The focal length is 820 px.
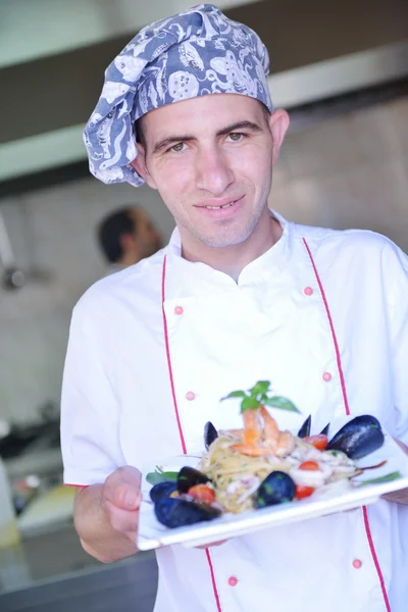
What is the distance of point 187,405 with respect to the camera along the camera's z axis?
137cm

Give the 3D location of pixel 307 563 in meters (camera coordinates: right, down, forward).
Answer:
(0.17, 0.41, 1.31)

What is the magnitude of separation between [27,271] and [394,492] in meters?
3.54

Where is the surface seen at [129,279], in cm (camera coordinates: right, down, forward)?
(-14, -5, 154)

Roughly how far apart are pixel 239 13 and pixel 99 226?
1.39m

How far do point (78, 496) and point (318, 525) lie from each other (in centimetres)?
41

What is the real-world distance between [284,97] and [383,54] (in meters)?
0.46

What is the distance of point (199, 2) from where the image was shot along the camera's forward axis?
3250mm

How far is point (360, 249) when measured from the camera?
4.73ft

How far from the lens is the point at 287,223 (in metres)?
1.50

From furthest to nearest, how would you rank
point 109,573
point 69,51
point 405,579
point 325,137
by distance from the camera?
point 325,137 → point 69,51 → point 109,573 → point 405,579

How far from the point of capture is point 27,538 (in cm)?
364

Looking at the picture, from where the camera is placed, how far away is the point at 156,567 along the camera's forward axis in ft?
9.79

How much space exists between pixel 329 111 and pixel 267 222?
278cm

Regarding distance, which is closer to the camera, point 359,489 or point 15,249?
point 359,489

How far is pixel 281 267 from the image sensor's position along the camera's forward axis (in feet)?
4.74

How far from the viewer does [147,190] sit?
4.34m

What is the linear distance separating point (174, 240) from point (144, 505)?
23.6 inches

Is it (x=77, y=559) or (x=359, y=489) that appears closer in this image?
(x=359, y=489)

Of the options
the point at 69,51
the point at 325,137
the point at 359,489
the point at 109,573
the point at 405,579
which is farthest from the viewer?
the point at 325,137

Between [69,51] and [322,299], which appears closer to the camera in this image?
[322,299]

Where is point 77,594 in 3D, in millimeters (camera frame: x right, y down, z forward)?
(-467, 1059, 3018)

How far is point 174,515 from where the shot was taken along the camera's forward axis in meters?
1.01
